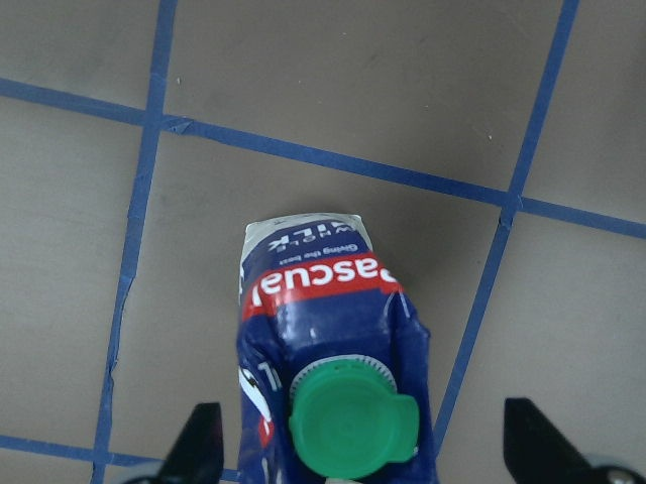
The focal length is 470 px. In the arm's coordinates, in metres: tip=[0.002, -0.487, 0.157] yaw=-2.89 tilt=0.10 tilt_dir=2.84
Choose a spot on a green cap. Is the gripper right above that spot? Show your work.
Green cap: at (352, 419)
Going straight down, the gripper lands at: (359, 410)
Offset right in the image ≈ -0.006 m
Offset up in the image ≈ 0.015 m
Image right, in the arm's axes = (cos(yaw), sin(yaw)) = (cos(-2.89), sin(-2.89)) = (-0.969, -0.249)
Image up, in the arm's axes = (-sin(yaw), cos(yaw)) = (0.249, -0.969)
Move = offset right × image right + offset up × image up = -0.006 × (-0.969, -0.249) + 0.015 × (0.249, -0.969) = (0.010, -0.013) m
New position = tip + move = (0.002, -0.487) + (0.010, -0.013) = (0.012, -0.500) m
Distance to move = √(0.010² + (-0.013)²) = 0.016 m
Lined up (within 0.02 m)? 0.016 < 0.02, so yes
